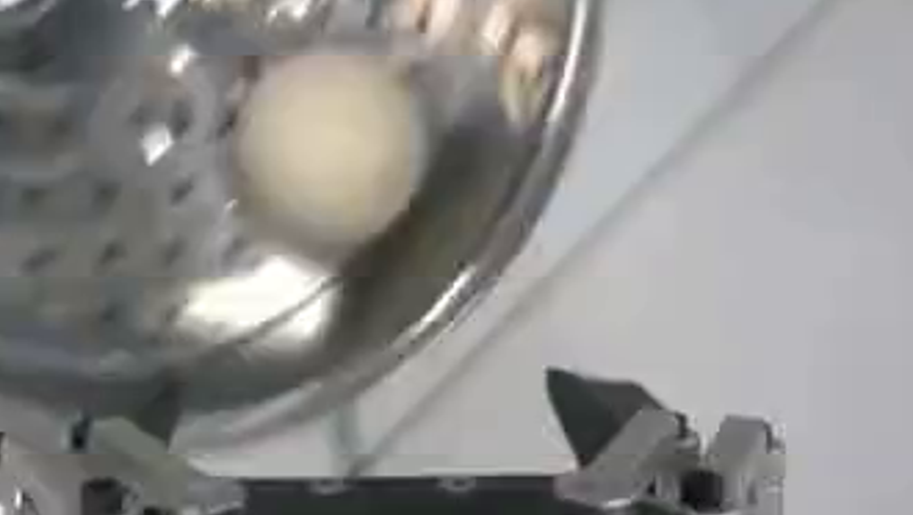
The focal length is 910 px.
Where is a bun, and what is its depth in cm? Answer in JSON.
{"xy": [327, 150], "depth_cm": 31.9}
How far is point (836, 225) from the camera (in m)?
0.53
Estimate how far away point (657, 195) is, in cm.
63.6
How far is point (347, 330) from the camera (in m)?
0.31
